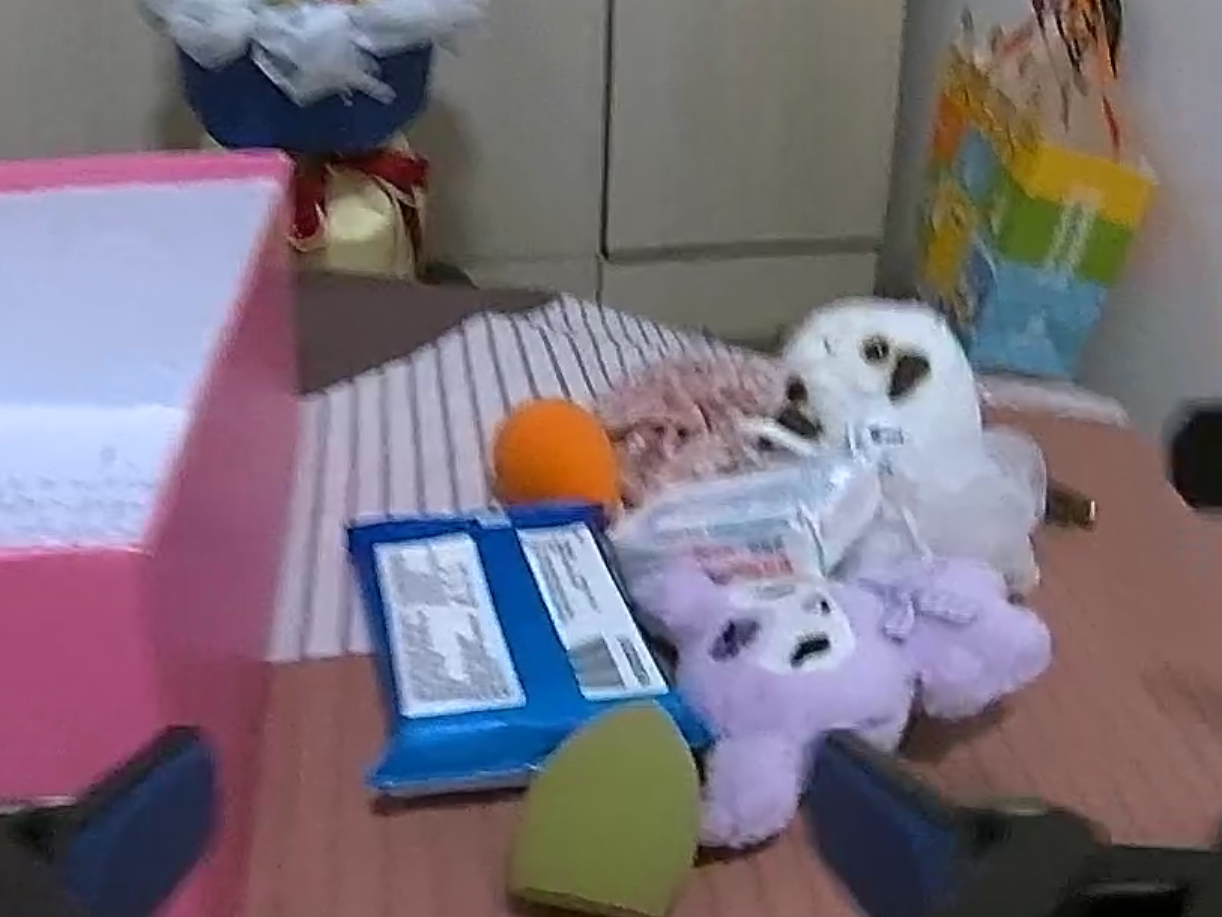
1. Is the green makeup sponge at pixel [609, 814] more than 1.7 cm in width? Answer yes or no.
yes
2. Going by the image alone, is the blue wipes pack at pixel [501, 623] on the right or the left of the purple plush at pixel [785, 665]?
left
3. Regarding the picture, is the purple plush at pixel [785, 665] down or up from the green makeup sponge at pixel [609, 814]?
up
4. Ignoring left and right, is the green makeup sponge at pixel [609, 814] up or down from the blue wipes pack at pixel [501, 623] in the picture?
down
